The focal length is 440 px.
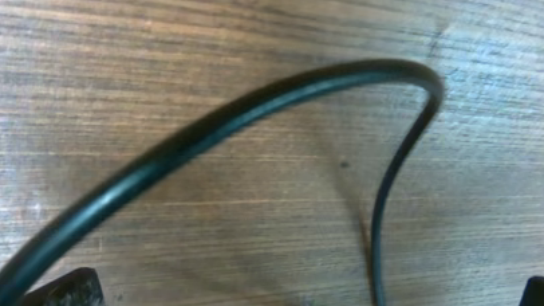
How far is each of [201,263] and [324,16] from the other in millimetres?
82

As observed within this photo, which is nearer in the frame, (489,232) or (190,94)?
(190,94)

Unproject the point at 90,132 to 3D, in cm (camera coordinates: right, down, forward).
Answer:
(-4.5, -0.5, 11.3)

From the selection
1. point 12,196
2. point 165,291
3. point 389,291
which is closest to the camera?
point 12,196

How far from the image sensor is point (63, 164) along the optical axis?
11.5cm

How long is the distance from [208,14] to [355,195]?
7.3 centimetres

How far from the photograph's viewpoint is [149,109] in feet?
0.377

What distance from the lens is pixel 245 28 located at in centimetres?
11.3

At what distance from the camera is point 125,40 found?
107mm

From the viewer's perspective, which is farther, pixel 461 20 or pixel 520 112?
pixel 520 112

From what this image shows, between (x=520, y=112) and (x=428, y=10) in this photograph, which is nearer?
(x=428, y=10)

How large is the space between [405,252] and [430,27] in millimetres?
82

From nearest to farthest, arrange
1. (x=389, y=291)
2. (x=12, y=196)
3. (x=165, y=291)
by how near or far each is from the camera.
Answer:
1. (x=12, y=196)
2. (x=165, y=291)
3. (x=389, y=291)

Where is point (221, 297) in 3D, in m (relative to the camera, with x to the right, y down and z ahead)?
(-0.016, 0.046, 0.144)

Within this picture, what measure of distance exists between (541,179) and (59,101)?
0.562 feet

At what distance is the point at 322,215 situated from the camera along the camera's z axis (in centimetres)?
14.2

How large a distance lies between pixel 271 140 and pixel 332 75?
0.085 feet

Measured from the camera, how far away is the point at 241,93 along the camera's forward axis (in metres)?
0.120

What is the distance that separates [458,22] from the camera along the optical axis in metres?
0.129

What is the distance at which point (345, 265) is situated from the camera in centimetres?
15.3

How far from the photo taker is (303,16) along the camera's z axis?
11.6 centimetres

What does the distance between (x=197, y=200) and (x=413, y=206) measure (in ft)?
0.249

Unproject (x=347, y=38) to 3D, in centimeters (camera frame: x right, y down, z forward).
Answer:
(2.2, -3.3, 12.1)
